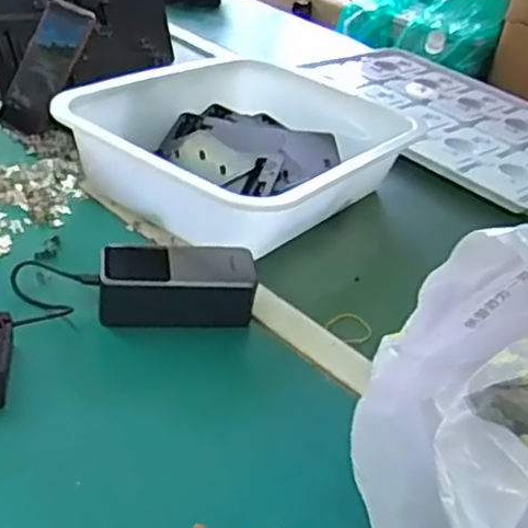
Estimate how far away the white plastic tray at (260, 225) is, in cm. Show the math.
Edge pixels: (64, 90), (352, 204)
Physical span ≈ 35.3 cm
Span in the image = sqrt((352 - 64)^2 + (204 - 90)^2) = 310 px
Focal length ≈ 720 px
Depth = focal length * physical span / span in the image = 720 * 35.3 / 310 = 82.0 cm
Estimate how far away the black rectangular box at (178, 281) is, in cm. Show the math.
Edge pixels: (100, 286), (257, 286)
Physical span ≈ 13.3 cm
Span in the image = 257 - 100 = 157 px
Depth = focal length * physical span / span in the image = 720 * 13.3 / 157 = 61.0 cm
